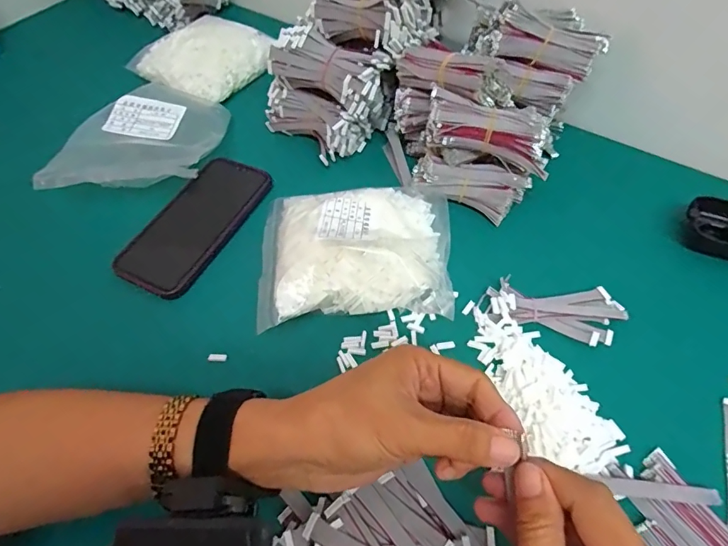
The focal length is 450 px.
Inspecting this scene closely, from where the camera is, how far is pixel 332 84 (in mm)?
437

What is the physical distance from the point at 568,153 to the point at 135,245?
0.444 metres

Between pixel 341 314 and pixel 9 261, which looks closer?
pixel 341 314

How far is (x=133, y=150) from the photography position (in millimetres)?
416

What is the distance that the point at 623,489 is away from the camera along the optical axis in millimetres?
289

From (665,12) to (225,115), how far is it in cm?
44.2

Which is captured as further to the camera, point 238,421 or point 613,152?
point 613,152

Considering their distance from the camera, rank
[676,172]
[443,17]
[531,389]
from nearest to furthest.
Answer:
[531,389]
[676,172]
[443,17]

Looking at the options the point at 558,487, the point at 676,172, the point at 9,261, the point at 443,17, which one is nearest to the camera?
the point at 558,487

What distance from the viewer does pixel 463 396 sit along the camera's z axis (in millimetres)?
251

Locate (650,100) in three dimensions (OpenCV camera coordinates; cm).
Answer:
(27.7, -16.7, 43.3)

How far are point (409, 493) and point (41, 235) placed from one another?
87.2 cm

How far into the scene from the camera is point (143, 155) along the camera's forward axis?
0.411m

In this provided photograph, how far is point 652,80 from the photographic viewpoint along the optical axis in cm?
42.6

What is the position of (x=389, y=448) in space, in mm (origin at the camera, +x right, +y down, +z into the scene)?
(12, 84, 219)

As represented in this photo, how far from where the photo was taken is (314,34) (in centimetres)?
42.3

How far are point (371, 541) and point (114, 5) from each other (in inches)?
33.27

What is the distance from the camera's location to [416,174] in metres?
0.428

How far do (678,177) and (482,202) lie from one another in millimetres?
203

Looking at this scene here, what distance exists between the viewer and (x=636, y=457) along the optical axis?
304 millimetres

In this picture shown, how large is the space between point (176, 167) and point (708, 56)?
1.595 ft

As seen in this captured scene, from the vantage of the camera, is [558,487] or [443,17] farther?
[443,17]

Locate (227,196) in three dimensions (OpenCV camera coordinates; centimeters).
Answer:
(-13.5, -7.5, 43.6)
